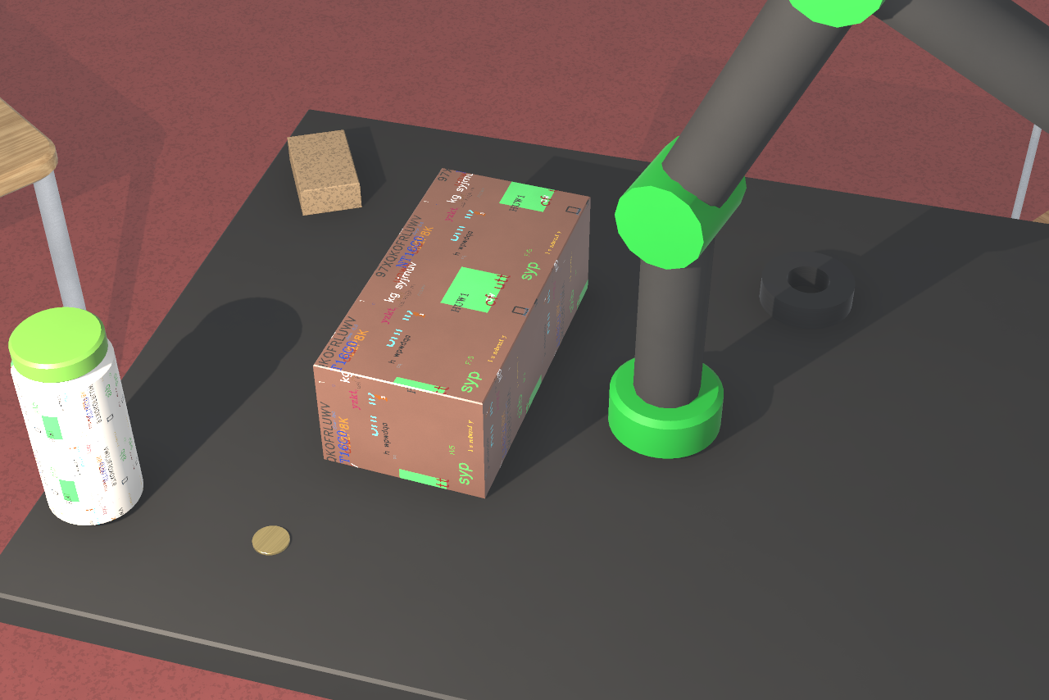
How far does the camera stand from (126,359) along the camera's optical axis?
7.928ft

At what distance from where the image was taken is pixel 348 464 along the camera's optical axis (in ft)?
3.540

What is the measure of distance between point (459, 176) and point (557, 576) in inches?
12.99

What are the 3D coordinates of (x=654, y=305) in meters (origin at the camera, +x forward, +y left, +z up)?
(1.019, -0.082, 0.028)

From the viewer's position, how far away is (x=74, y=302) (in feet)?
7.086

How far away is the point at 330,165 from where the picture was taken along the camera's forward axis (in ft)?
4.275

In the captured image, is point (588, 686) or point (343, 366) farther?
point (343, 366)

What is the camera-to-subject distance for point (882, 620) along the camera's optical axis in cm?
98.0

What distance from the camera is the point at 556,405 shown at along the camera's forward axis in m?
1.125

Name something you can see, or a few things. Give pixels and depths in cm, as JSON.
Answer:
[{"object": "jar", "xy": [75, 415], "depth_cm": 97.0}]

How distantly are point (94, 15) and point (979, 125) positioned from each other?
171.8 centimetres

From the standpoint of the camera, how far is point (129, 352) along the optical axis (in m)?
2.429

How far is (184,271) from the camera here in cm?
257.6

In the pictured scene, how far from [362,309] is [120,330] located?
1488mm

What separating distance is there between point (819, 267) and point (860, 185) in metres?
1.597

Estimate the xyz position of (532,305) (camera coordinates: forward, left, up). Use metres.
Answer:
(1.073, -0.005, 0.030)

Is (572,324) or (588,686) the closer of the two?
(588,686)

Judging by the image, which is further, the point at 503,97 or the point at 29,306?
the point at 503,97
